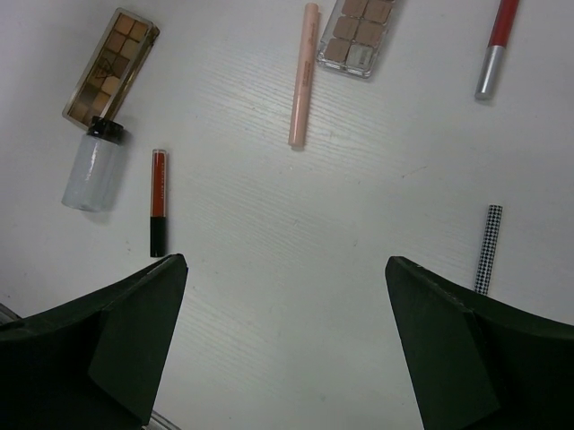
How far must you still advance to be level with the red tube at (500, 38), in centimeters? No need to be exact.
20 centimeters

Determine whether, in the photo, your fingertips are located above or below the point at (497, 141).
below

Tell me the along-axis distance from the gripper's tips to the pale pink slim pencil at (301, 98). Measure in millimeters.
196 millimeters

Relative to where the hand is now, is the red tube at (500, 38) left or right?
right

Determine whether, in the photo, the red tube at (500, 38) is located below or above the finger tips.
above

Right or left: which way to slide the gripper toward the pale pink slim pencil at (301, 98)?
right

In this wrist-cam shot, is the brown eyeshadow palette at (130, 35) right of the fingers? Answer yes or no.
no

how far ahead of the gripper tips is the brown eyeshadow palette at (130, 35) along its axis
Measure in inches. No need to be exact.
12 inches

